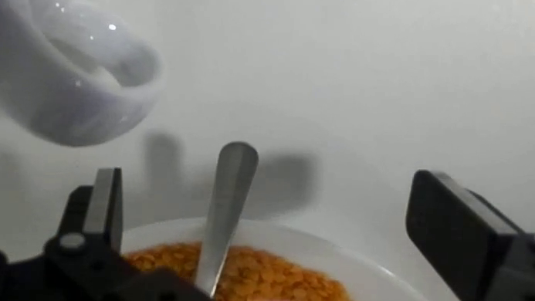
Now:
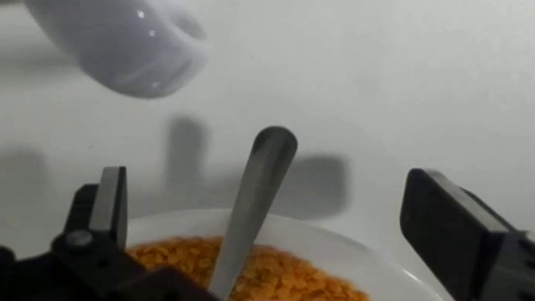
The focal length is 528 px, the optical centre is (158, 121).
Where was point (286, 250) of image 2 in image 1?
[261, 249]
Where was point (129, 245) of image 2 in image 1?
[122, 250]
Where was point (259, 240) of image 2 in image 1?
[236, 241]
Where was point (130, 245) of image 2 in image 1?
[123, 250]
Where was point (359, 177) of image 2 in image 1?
[325, 177]
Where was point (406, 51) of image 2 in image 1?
[358, 57]
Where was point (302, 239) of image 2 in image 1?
[275, 239]
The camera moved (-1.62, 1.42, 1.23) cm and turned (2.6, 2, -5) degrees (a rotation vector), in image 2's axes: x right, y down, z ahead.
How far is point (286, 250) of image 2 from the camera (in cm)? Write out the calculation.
In image 1: (261, 249)
Lens distortion: small
With the camera's turn undone = (261, 249) rotated by (-2.6, -2, 5) degrees = (231, 282)
Disparity in x = 231 − 286 = -55 px
Pixels from centre = 231 − 158 = 73 px
Depth = (focal length × move right − pixels from centre × move ahead) / disparity = (528 × (-1.62) − 73 × 1.23) / (-55) = (-855.36 − 89.79) / (-55) = -945.15 / (-55) = 17.2 cm
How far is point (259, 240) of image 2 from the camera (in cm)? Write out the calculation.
In image 1: (236, 241)
Lens distortion: small
With the camera's turn undone = (236, 241) rotated by (-2.6, -2, 5) degrees = (206, 272)
Disparity in x = 206 − 259 = -53 px
Pixels from centre = 206 − 158 = 48 px
Depth = (focal length × move right − pixels from centre × move ahead) / disparity = (528 × (-1.62) − 48 × 1.23) / (-53) = (-855.36 − 59.04) / (-53) = -914.4 / (-53) = 17.3 cm
